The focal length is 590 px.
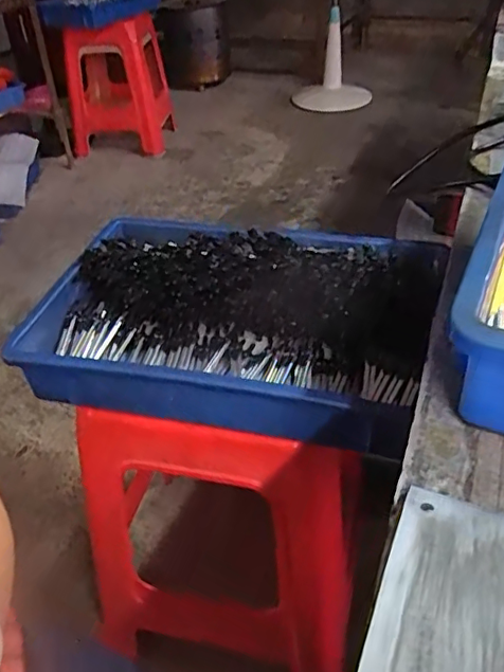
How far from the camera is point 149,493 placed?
106.3cm

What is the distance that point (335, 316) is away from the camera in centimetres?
61.3

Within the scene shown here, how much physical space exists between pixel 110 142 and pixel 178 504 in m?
1.51

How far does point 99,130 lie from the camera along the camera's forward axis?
212.5 cm

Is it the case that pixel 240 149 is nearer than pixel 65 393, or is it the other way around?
pixel 65 393

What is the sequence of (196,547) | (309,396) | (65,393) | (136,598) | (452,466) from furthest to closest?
(196,547), (136,598), (65,393), (309,396), (452,466)

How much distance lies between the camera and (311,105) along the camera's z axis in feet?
7.29

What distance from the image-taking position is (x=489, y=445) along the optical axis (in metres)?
0.34

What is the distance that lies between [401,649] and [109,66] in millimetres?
2140

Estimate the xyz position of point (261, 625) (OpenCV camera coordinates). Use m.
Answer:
(0.011, 0.352, 0.718)

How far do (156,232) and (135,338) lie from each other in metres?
0.15

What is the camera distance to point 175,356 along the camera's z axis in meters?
0.64

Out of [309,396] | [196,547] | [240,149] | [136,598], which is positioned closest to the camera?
[309,396]

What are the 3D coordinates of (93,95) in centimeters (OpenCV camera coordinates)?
(-56.3, -85.4, 207.2)

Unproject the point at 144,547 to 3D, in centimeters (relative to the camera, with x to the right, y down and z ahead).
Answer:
(-18.1, 35.6, 98.6)

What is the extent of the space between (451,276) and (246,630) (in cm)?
52.4

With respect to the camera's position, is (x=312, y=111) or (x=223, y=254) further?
(x=312, y=111)

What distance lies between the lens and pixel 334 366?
611 millimetres

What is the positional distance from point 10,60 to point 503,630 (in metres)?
2.56

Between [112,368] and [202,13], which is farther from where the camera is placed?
[202,13]

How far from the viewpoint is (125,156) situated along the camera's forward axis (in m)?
2.10

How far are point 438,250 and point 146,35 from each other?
1.67 m

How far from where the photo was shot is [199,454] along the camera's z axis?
0.59 m
